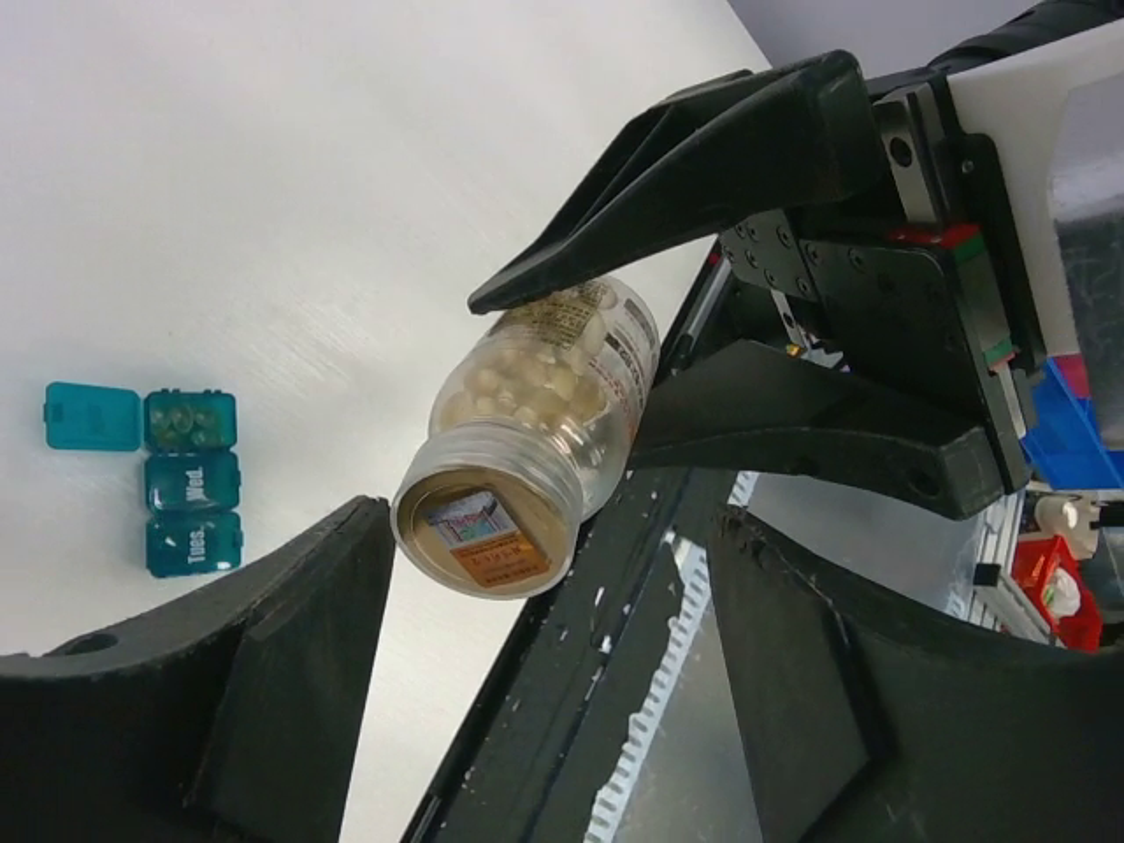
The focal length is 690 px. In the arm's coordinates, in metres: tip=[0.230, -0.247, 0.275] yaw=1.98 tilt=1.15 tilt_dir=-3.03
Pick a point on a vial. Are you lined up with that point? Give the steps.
Vial: pixel (520, 457)
Going straight down, the gripper lands at: (548, 509)
Offset right in the picture ≈ -0.010 m
Offset up in the picture ≈ 0.011 m
Picture right, in the arm's axes = (cos(yaw), sin(yaw)) = (cos(1.98), sin(1.98)) = (-0.398, 0.917)
Picture up, in the arm's axes = (-sin(yaw), cos(yaw)) = (-0.917, -0.398)
Move = offset right × picture right + offset up × picture up = -0.010 × (-0.398, 0.917) + 0.011 × (-0.917, -0.398) = (-0.006, -0.014) m
Target = tip + move = (0.230, -0.247) + (-0.006, -0.014) = (0.224, -0.261) m
Length of the move = √((-0.006)² + (-0.014)²) = 0.015 m
Lined up (within 0.02 m)? 0.015 < 0.02, so yes
